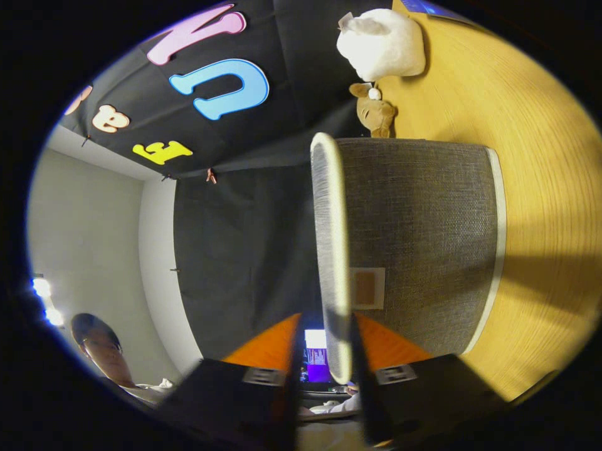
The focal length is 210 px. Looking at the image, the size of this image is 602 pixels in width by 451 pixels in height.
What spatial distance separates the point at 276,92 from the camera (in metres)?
0.57

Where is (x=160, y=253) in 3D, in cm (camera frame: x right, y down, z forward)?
(-110.5, 22.8, 132.3)

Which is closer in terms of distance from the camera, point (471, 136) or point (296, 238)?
point (471, 136)

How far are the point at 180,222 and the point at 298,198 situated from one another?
0.92m

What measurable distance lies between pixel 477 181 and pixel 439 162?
1.67 inches

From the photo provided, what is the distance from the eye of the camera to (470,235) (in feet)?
0.41

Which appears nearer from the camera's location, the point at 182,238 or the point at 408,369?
the point at 408,369

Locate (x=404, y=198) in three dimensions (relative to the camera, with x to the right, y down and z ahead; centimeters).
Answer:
(7.3, -2.3, 13.2)

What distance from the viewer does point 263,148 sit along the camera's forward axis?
103.3 cm

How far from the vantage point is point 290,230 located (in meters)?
1.07

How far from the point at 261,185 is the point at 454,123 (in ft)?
3.54

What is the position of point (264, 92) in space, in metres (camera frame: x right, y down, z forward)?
(-0.145, -0.522, 0.557)

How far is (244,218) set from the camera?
1.17 m

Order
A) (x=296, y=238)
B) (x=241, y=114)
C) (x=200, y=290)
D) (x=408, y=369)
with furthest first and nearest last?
(x=200, y=290)
(x=296, y=238)
(x=241, y=114)
(x=408, y=369)

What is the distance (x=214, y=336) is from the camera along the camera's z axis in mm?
1130

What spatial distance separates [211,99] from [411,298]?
0.84 metres

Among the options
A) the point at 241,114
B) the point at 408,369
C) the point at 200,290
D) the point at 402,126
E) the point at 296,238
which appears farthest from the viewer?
the point at 200,290

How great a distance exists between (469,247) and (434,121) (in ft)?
0.77

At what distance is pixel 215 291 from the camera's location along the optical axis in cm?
116.1

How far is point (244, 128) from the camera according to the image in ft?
2.67

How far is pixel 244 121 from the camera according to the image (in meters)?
0.76

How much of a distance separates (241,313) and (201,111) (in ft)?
3.95

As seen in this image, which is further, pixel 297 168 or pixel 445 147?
pixel 297 168
